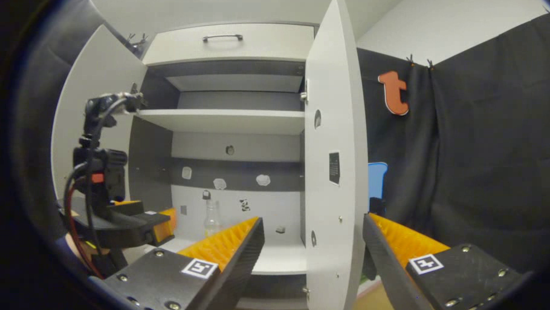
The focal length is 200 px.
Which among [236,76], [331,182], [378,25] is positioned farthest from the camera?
[378,25]

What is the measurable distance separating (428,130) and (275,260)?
1.024 m

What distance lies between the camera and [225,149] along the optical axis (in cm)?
68.0

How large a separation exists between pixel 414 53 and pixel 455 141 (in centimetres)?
99.0

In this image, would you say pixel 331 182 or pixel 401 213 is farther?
pixel 401 213

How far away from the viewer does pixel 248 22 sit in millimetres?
459

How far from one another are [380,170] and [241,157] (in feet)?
2.106

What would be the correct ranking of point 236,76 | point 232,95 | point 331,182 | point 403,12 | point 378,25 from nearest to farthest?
point 331,182 → point 236,76 → point 232,95 → point 403,12 → point 378,25

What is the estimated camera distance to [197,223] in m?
0.667

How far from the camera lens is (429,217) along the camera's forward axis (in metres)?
0.791

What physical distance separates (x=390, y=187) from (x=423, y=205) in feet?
0.866

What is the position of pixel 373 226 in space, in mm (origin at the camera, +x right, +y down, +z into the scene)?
(68, 60, 118)

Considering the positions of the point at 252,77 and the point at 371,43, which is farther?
the point at 371,43

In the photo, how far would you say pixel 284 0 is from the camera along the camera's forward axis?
144.0 centimetres

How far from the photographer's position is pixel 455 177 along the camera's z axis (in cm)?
66.4

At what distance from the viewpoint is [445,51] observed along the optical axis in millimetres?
750

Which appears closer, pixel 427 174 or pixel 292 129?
pixel 292 129

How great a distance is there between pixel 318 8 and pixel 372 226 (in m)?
2.387

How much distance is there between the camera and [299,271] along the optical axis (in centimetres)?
43.6

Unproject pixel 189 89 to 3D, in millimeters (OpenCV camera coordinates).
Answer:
(-340, -269, 659)

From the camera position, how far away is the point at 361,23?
66.28 inches

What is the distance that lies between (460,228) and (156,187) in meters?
1.326

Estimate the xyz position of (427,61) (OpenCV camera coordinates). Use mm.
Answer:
(1058, -746, 900)
